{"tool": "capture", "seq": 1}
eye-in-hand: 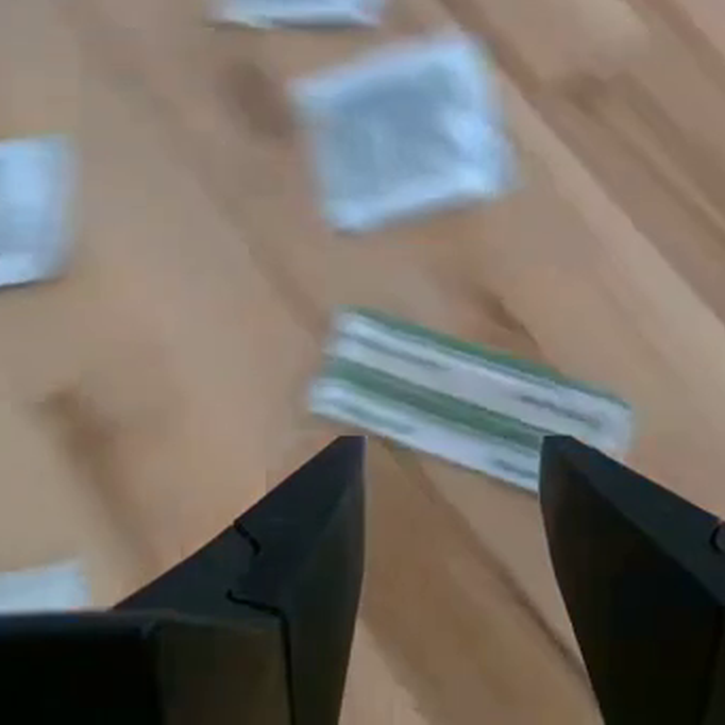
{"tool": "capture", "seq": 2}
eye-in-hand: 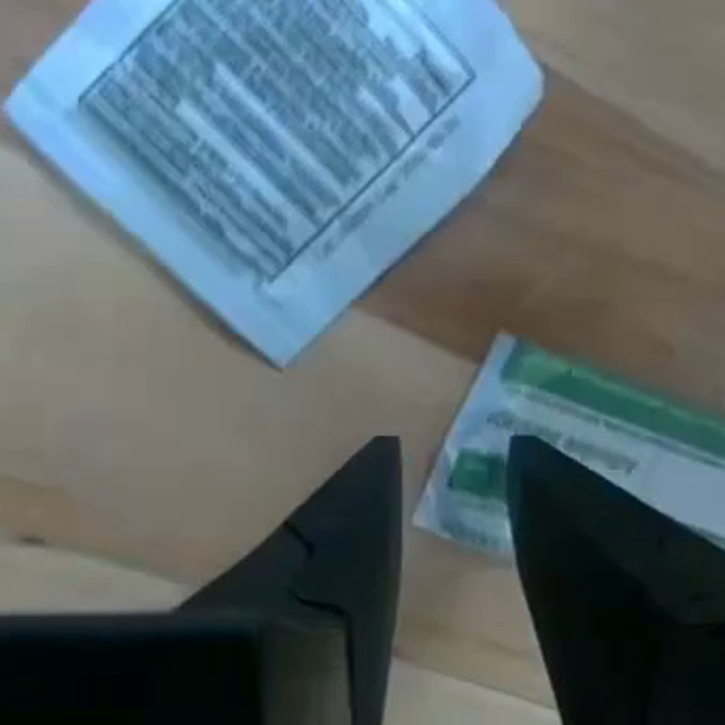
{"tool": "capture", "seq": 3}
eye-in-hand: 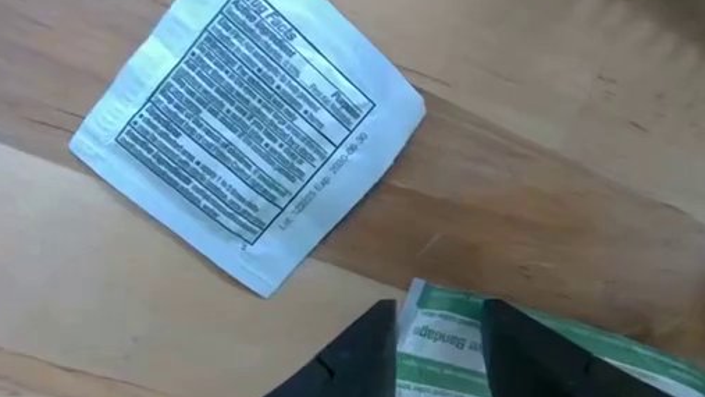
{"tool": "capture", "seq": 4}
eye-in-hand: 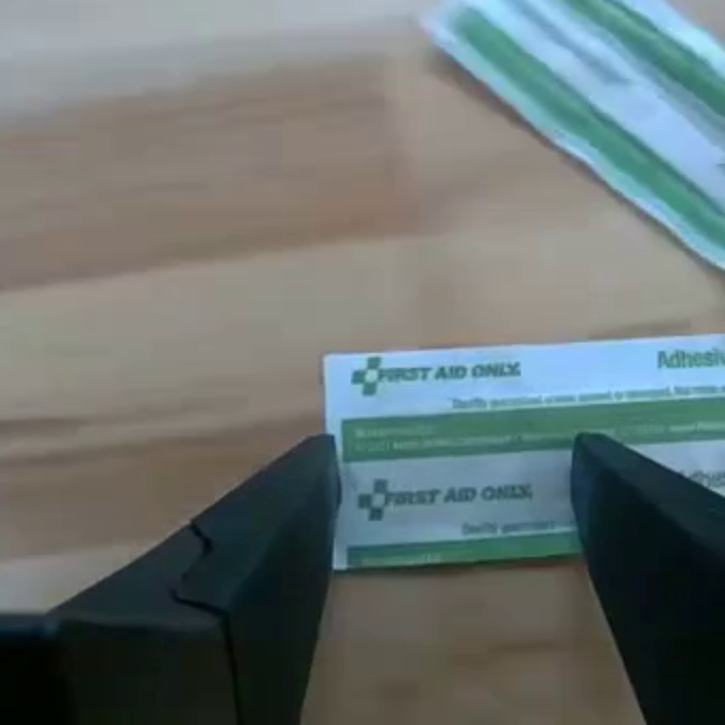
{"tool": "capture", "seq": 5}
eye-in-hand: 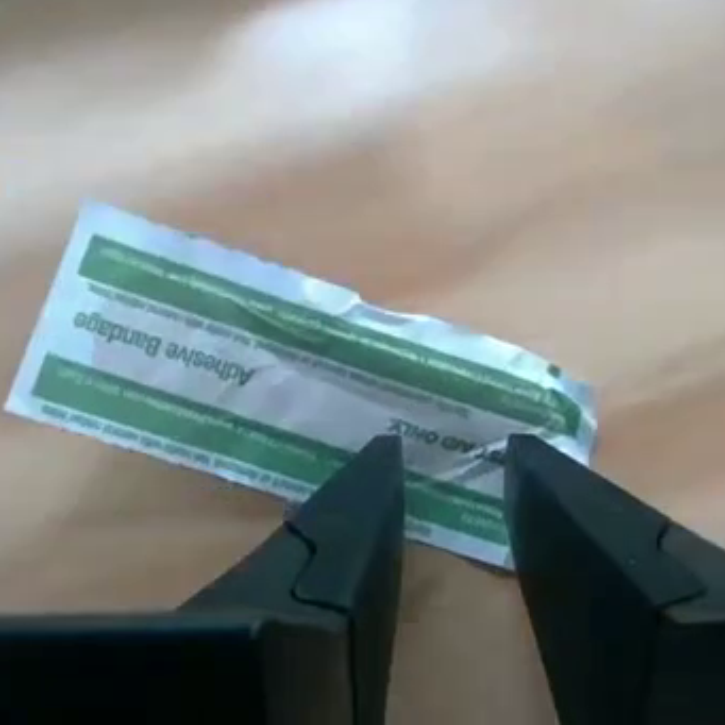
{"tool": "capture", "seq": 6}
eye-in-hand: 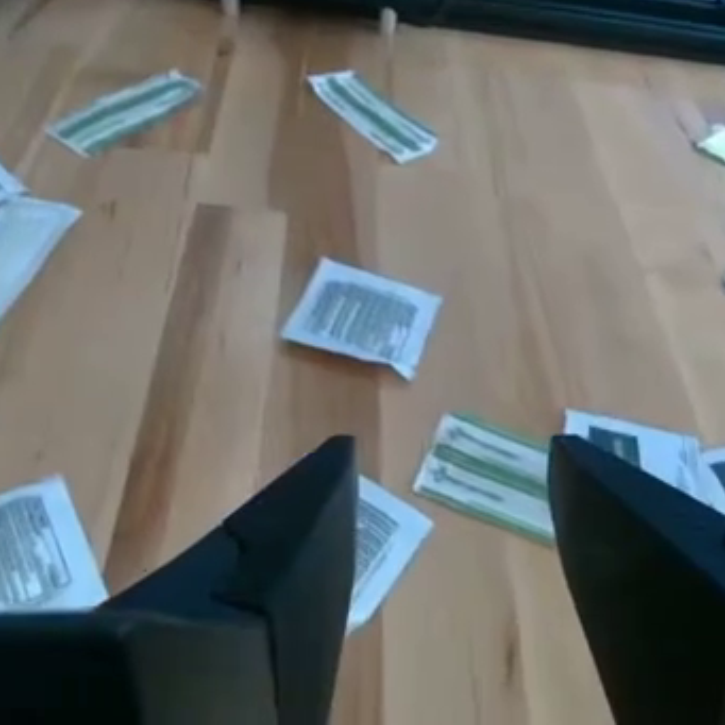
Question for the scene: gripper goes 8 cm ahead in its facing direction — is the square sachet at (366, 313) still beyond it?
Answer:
yes
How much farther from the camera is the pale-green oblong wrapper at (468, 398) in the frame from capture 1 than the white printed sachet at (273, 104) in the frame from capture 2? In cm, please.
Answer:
10.4 cm
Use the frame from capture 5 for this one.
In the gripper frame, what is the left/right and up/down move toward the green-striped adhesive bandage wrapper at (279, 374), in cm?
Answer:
left: 3.2 cm / up: 0.7 cm
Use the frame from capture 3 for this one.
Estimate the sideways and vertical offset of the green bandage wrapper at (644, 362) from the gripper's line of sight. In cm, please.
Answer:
right: 5.7 cm / down: 2.0 cm
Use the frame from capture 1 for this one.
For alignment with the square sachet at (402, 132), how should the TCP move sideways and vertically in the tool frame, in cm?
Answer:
left: 0.9 cm / up: 4.2 cm
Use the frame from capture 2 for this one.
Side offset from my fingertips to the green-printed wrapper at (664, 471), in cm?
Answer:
right: 3.9 cm
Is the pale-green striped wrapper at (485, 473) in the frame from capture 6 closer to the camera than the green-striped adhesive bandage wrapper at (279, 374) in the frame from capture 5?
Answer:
no
